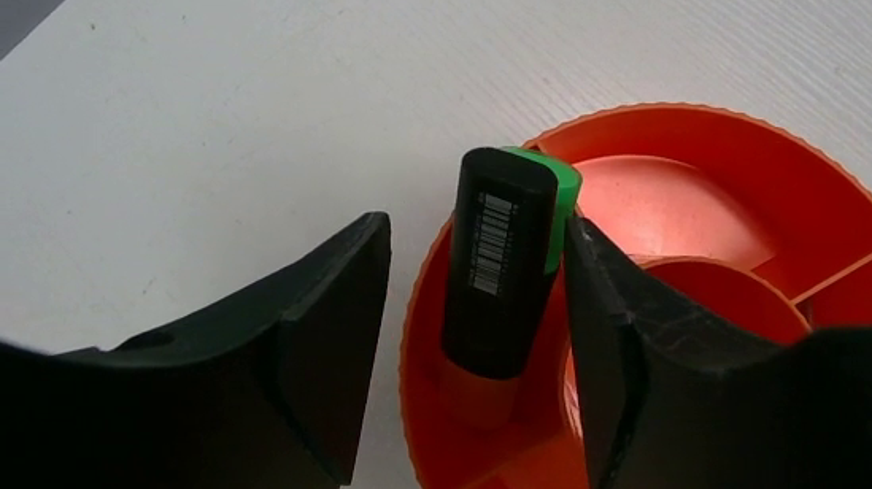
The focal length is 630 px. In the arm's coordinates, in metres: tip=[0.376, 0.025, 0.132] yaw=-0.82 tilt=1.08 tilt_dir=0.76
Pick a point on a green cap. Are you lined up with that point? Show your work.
Green cap: at (501, 257)
Spot straight below the gripper: (475, 230)
Error right in the picture ≈ 0.007 m
Error up in the picture ≈ -0.006 m
Picture right, in the arm's axes = (cos(yaw), sin(yaw)) = (cos(-0.82), sin(-0.82)) = (0.682, -0.731)
Picture up, in the arm's axes = (-sin(yaw), cos(yaw)) = (0.731, 0.682)
Move = error right × picture right + error up × picture up = 0.007 × (0.682, -0.731) + (-0.006) × (0.731, 0.682) = (0.000, -0.009) m
Target = tip + move = (0.376, 0.025) + (0.000, -0.009) = (0.376, 0.016) m
Length of the move = √(0.000² + (-0.009)²) = 0.009 m
Lined up (within 0.02 m)? 0.009 < 0.02, so yes
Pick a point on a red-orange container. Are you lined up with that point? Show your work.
Red-orange container: at (748, 129)
Spot straight below the gripper: (475, 230)
Error right in the picture ≈ 0.078 m
Error up in the picture ≈ 0.031 m
Picture right, in the arm's axes = (cos(yaw), sin(yaw)) = (cos(-0.82), sin(-0.82)) = (0.682, -0.731)
Picture up, in the arm's axes = (-sin(yaw), cos(yaw)) = (0.731, 0.682)
Move = error right × picture right + error up × picture up = 0.078 × (0.682, -0.731) + 0.031 × (0.731, 0.682) = (0.076, -0.036) m
Target = tip + move = (0.376, 0.025) + (0.076, -0.036) = (0.452, -0.011) m
Length of the move = √(0.076² + (-0.036)²) = 0.084 m
Lined up (within 0.02 m)? 0.084 ≥ 0.02, so no
